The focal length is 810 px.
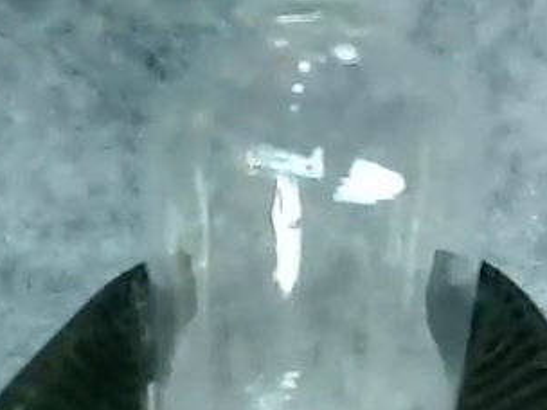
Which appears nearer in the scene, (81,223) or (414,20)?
(414,20)

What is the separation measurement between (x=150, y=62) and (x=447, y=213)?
5.4cm

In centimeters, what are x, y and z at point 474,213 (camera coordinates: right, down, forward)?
(3.3, 0.1, 13.2)

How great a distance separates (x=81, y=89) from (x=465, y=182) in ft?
0.21

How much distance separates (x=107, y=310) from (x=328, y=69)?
0.05m

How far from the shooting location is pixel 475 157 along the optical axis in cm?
12.8

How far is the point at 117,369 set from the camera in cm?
10.2

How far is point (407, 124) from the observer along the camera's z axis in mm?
122

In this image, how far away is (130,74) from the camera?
0.436ft

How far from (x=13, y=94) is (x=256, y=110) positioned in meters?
0.04

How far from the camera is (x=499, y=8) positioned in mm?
119

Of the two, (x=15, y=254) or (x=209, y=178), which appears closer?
(x=209, y=178)

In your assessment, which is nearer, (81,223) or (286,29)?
(286,29)

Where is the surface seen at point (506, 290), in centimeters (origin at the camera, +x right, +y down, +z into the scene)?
(3.4, 1.2, 11.6)

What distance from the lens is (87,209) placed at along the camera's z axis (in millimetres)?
148

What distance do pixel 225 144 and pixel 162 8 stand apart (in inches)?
0.93

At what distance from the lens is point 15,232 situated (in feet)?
0.50

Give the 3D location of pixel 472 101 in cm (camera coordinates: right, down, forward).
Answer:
(3.1, -1.6, 12.6)

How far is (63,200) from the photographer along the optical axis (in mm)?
147

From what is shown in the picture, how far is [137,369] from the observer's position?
4.06 inches

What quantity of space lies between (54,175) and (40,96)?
0.01 metres
